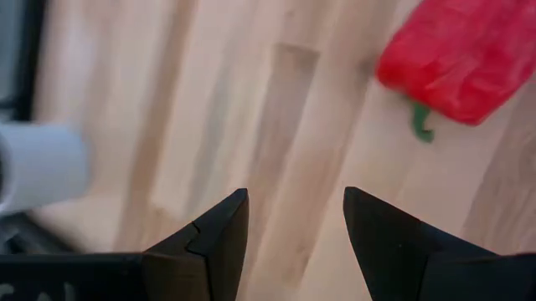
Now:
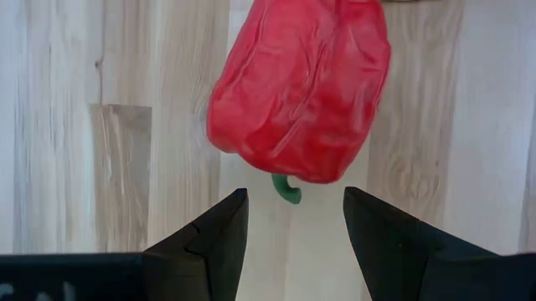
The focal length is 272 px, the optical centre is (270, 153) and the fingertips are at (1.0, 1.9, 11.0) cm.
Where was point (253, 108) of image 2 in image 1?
[427, 49]
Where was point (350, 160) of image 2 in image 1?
[495, 107]
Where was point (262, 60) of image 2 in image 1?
[446, 13]
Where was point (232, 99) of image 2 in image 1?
[410, 41]
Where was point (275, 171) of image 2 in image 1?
[427, 105]
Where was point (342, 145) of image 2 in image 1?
[492, 90]
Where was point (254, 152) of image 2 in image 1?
[415, 86]
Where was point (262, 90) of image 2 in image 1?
[439, 36]
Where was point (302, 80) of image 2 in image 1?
[476, 32]
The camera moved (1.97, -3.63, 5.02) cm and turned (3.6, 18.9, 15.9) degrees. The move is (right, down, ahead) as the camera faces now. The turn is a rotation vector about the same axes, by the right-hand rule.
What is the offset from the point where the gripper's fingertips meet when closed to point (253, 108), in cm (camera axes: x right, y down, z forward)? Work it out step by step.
In image 1: (427, 49)
Lens distortion: small
Corrected for the turn = (427, 49) rotated by (-3.6, -18.9, -15.9) degrees = (295, 55)
Disparity in y = 55 − 108 = -53 px
Pixels from centre = 55 − 153 = -98 px
Depth = (focal length × move down − pixels from centre × move ahead) / disparity = (272 × (-3.63) − (-98) × 5.02) / (-53) = (-987.36 − (-491.96)) / (-53) = -495.4 / (-53) = 9.3 cm
Right of the camera = (x − centre x) × depth / focal length = (253 − 270) × 9.3 / 272 = -0.6 cm
Down from the camera = (y − centre y) × depth / focal length = (108 − 153) × 9.3 / 272 = -1.5 cm
Offset = (right, down, depth) − fingertips = (-0.6, -1.5, 9.3) − (1.0, 1.9, 11.0) = (-1.6, -3.4, -1.7) cm
Between the fingers? no
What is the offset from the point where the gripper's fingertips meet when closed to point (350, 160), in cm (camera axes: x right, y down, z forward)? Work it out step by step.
In image 1: (495, 107)
Lens distortion: small
Corrected for the turn = (495, 107) rotated by (-3.6, -18.9, -15.9) degrees = (358, 93)
Disparity in y = 93 − 160 = -67 px
Pixels from centre = 93 − 153 = -60 px
Depth = (focal length × move down − pixels from centre × move ahead) / disparity = (272 × (-3.63) − (-60) × 5.02) / (-67) = (-987.36 − (-301.2)) / (-67) = -686.16 / (-67) = 10.2 cm
Right of the camera = (x − centre x) × depth / focal length = (350 − 270) × 10.2 / 272 = 3.0 cm
Down from the camera = (y − centre y) × depth / focal length = (160 − 153) × 10.2 / 272 = 0.3 cm
Offset = (right, down, depth) − fingertips = (3.0, 0.3, 10.2) − (1.0, 1.9, 11.0) = (2.0, -1.6, -0.8) cm
Between the fingers? no
